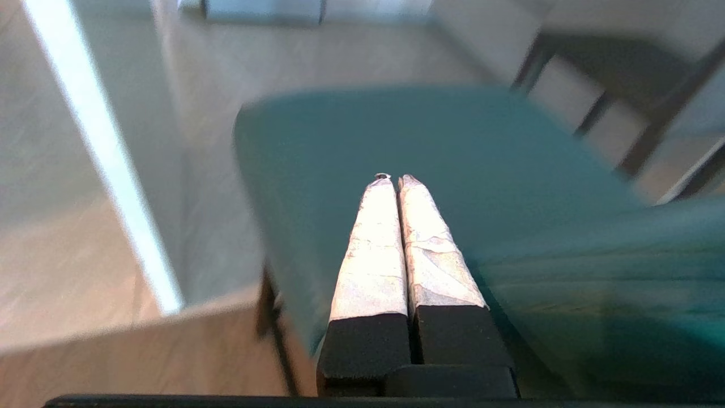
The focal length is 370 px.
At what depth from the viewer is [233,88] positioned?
1533 millimetres

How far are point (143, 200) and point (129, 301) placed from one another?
1.250 ft

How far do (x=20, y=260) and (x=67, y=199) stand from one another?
0.693 ft

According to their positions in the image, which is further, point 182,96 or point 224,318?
point 182,96

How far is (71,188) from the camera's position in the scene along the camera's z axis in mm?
1041

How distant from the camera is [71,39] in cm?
39.5

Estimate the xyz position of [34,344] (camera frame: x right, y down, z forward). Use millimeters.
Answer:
(-687, 284, 748)

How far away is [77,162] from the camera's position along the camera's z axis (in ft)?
3.648

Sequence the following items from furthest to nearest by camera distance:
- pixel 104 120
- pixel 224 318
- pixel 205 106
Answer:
pixel 205 106 → pixel 224 318 → pixel 104 120

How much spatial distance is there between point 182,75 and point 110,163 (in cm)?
118.8

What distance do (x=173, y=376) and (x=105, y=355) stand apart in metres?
0.151

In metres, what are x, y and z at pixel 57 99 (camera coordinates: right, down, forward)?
(-1.116, -0.394, 1.304)

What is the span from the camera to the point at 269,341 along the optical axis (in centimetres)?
84.6

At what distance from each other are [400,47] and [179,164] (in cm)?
151.1

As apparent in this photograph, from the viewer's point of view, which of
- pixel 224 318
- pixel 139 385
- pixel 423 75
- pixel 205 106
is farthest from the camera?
pixel 423 75

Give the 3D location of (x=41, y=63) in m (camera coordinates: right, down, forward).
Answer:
(-1.290, -0.577, 1.433)

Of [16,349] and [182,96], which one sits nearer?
[16,349]

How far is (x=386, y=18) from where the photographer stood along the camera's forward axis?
237.4 cm

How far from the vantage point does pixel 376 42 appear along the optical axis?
2.109m

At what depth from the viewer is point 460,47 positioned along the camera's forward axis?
212.6cm

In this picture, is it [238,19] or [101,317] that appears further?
[238,19]

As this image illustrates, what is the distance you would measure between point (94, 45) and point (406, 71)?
1672mm

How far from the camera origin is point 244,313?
0.876m
